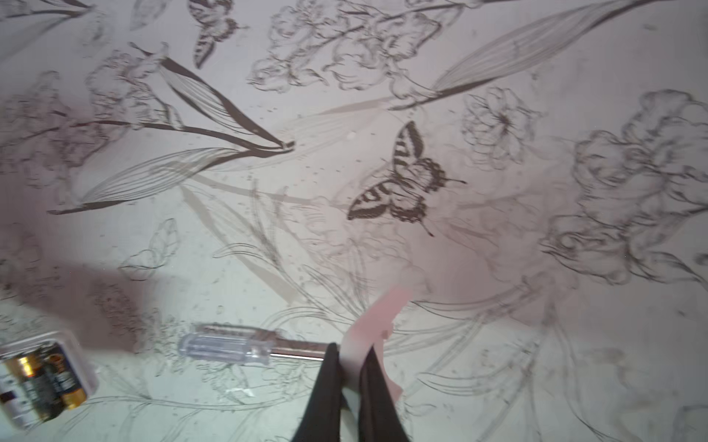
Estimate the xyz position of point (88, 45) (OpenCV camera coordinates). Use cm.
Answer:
(-31.5, -19.3, 30.3)

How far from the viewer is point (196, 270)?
21.6 cm

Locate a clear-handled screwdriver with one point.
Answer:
(229, 344)

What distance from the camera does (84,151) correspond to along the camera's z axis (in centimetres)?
26.8

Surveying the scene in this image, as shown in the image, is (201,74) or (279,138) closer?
(279,138)

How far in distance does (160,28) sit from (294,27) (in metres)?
0.168

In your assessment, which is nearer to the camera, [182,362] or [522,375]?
[522,375]

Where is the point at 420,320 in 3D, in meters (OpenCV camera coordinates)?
(0.051, 0.069, 0.176)

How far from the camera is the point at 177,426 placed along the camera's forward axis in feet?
0.630

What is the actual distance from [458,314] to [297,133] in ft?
0.618

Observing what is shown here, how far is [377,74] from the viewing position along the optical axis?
8.73 inches

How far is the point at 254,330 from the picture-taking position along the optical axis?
0.644 feet

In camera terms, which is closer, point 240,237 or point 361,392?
point 361,392

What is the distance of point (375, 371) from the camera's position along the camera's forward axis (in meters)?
0.077

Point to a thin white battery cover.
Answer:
(377, 321)

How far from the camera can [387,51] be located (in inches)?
8.83

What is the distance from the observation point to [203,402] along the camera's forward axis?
0.192m

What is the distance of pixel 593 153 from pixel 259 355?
28.2cm

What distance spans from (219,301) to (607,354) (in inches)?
10.68
